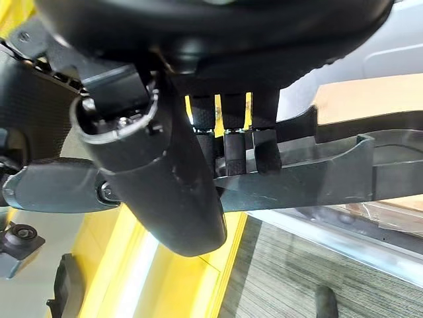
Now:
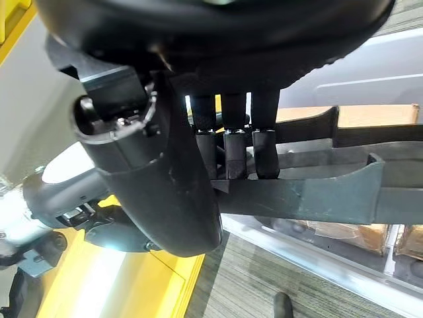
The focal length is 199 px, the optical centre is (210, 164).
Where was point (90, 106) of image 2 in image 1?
on the gripper
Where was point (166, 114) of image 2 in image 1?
on the gripper
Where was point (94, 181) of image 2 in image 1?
hidden
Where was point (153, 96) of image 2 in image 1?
on the gripper
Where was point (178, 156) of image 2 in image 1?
on the gripper
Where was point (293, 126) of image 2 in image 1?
moved
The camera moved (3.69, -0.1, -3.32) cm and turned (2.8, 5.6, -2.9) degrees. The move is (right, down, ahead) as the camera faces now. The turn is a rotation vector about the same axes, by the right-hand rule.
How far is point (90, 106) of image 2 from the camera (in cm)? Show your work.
In image 1: it moves with the camera, so can't triangulate
Depth by eye: about 6.1 cm
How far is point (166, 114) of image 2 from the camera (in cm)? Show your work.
In image 1: it moves with the camera, so can't triangulate
Depth by eye: about 6.1 cm
